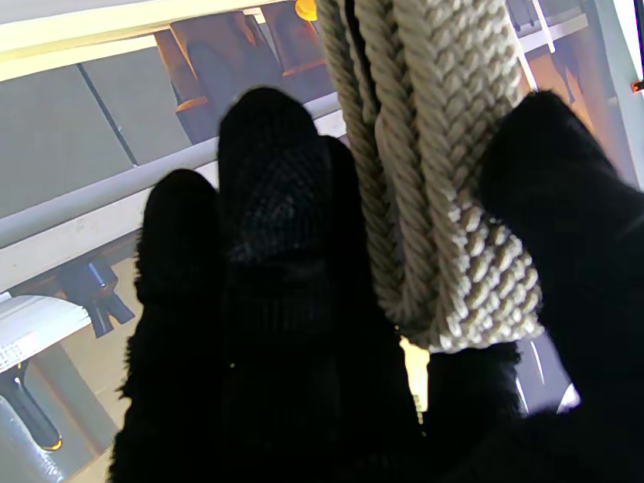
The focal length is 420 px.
closest to cam between the point at (461, 143) and the point at (208, 137)? Looks like the point at (461, 143).
closest to cam between the point at (618, 222) and the coiled layers at (437, 192)? Looks like the point at (618, 222).
At what distance from the camera does the point at (498, 9) appear? Answer in centimeters. Close to 8.5 cm.
Estimate how far from the lens the point at (490, 167) is. Answer in centimeters. Maybe 8.2 cm.
What's the straight distance from the coiled layers at (437, 192) over to the point at (401, 231)? Answer in centimeters. About 1.1 cm.
So how far away from us is the point at (315, 380) in this picture? Answer in centimeters. The depth is 8.3 cm.
